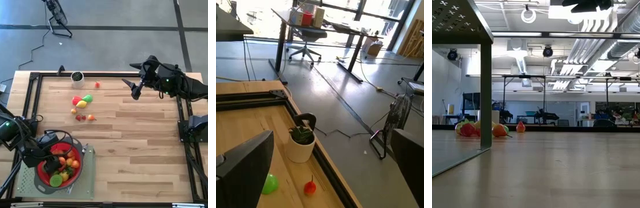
### Alignment to the white pot at (300, 141), two components please: lateral and vertical. In centimetres, please. Round it. Just the number. Positive means right and down.
[-6, +22]

### How much further along its pointing direction must the tool tip go to reach the level of the white pot at (300, 141) (centimetres)? Round it. Just the number.
35

